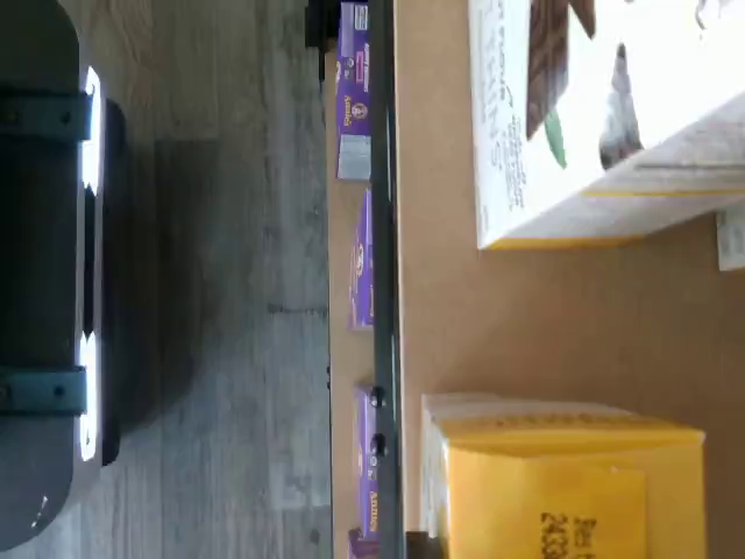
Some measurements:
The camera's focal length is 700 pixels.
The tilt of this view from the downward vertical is 8°.
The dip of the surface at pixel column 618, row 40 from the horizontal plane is 90°.
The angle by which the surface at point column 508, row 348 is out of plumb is 90°.
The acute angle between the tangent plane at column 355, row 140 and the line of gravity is 0°.
